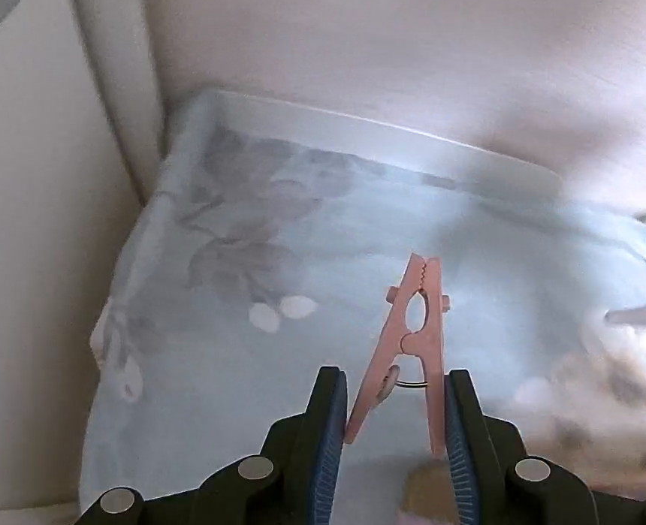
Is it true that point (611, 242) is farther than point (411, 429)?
Yes

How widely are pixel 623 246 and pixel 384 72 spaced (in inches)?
9.96

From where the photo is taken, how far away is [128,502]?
0.07m

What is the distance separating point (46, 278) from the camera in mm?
275

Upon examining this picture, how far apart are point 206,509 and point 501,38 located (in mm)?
279

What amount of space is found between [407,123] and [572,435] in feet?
0.82

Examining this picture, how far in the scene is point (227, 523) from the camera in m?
0.07

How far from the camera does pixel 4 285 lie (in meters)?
0.23

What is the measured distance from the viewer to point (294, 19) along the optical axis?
262mm

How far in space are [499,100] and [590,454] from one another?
25.5 cm

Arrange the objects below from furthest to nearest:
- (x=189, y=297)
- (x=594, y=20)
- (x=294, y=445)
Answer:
(x=189, y=297)
(x=594, y=20)
(x=294, y=445)

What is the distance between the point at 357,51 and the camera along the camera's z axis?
0.28 meters

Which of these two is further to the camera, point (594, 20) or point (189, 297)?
point (189, 297)

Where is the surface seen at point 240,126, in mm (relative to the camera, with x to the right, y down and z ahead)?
(-66, -106, 347)

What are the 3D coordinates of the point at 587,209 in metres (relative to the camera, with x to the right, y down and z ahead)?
(0.227, -0.049, 0.353)

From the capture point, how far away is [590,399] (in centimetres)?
27.8

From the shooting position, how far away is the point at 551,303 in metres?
0.31

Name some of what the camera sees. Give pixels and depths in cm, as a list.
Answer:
- pink clothespin [412,332]: 12.6 cm
- blue floral cloth [320,227]: 31.9 cm
